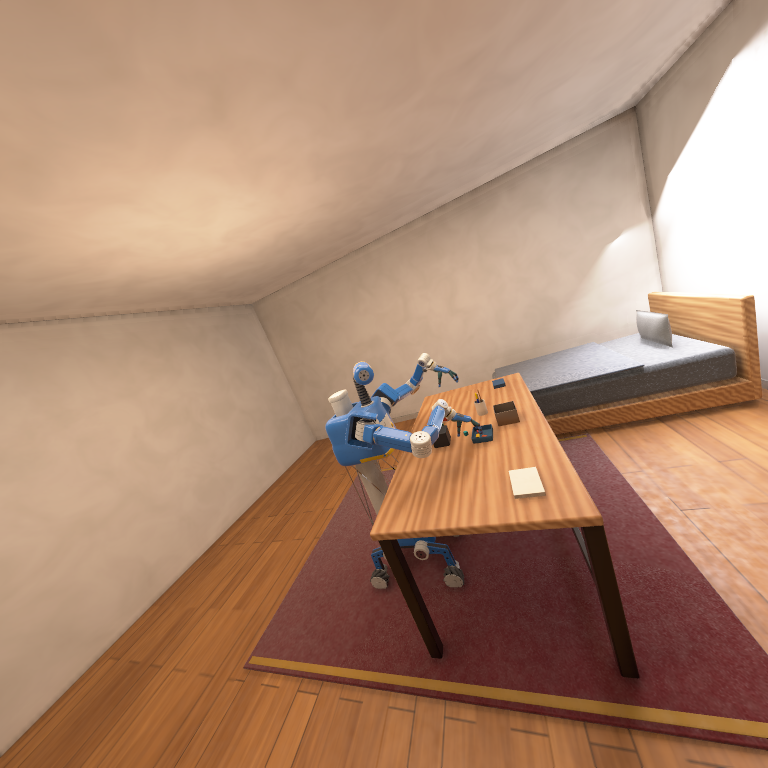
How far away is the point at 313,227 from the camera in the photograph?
2616mm

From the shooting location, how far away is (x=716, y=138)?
2.04 metres

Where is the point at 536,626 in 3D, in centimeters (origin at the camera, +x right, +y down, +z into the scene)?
(72.0, 114.5, 131.4)

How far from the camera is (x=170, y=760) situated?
4.462ft

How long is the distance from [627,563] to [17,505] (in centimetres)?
390.5

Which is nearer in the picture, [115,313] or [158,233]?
[158,233]

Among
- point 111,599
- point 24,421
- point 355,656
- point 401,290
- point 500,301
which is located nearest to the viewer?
point 355,656

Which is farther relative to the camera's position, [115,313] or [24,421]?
[115,313]

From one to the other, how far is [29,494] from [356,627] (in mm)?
2561

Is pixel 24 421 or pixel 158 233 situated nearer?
pixel 158 233

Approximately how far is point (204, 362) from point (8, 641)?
2636 millimetres

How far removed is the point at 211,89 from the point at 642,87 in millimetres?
3482

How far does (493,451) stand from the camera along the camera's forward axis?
142.4 cm

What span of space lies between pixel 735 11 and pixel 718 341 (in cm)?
208.2

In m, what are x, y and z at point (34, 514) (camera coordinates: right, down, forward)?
(-2.570, 0.960, 2.046)

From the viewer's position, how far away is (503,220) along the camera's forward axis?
328.7cm

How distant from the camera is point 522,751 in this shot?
1.00 m

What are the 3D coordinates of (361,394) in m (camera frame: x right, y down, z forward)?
(-0.132, 0.061, 1.627)

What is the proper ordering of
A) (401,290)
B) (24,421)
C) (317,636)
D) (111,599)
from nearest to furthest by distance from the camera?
(317,636), (24,421), (111,599), (401,290)

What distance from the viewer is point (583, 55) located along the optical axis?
5.530 ft

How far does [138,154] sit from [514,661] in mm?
2750

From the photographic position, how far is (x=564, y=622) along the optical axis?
1289mm

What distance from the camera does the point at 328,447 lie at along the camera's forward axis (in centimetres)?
458.9
